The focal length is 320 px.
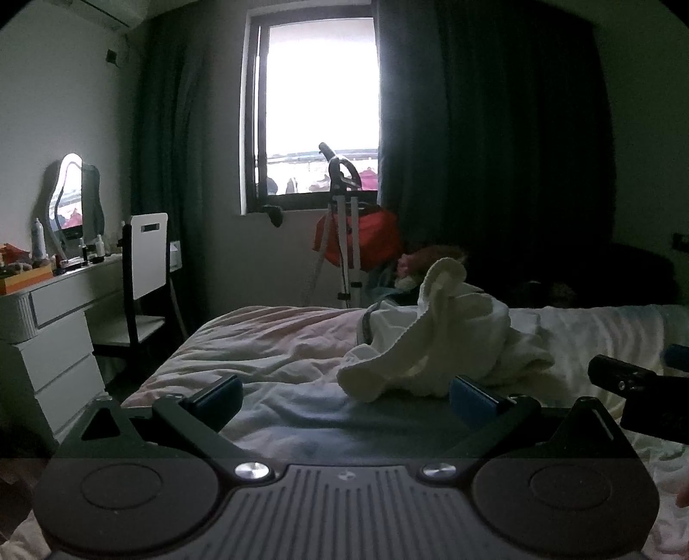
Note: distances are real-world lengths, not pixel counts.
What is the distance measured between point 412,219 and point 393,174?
0.256m

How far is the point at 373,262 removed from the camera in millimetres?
1457

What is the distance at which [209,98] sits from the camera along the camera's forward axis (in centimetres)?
161.3

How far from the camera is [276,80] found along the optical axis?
170.4 cm

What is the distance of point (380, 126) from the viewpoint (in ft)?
4.902

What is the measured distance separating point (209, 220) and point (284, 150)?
0.654 m

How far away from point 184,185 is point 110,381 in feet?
4.228

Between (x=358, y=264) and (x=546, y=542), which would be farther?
(x=358, y=264)

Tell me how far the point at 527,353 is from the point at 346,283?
89.9 cm

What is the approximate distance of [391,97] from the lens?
1.429 m

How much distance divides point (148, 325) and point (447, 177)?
1677 millimetres

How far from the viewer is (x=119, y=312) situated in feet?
4.529

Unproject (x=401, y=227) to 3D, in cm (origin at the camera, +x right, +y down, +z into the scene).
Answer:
(26.2, -37.5, 159.0)

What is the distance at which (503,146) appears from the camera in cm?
140.0

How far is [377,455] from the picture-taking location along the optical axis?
325 mm

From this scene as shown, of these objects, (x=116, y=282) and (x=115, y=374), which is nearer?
(x=116, y=282)

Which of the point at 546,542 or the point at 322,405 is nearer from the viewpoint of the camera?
the point at 546,542

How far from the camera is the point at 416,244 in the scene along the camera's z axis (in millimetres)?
1592

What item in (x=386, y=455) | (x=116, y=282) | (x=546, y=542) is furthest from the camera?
(x=116, y=282)

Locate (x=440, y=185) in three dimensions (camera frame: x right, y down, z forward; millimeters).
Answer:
(462, -588, 1505)

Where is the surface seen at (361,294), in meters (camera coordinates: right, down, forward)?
(0.057, -0.032, 1.493)

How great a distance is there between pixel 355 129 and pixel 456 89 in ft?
2.225

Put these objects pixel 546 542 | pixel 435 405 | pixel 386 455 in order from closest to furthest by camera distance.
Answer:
pixel 546 542, pixel 386 455, pixel 435 405
